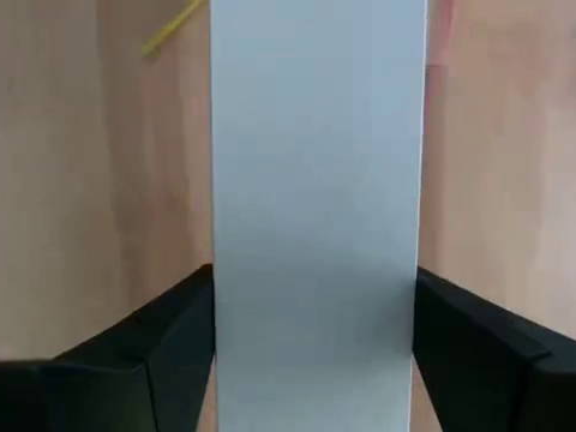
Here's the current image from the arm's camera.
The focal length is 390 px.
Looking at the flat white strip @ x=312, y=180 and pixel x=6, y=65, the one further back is pixel x=6, y=65.
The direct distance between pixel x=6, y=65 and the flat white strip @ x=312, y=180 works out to 12 centimeters.
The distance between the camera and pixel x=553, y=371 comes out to 6 centimeters.
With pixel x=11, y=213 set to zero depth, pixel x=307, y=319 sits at -5 centimeters.
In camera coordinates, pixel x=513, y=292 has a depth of 17 centimeters.
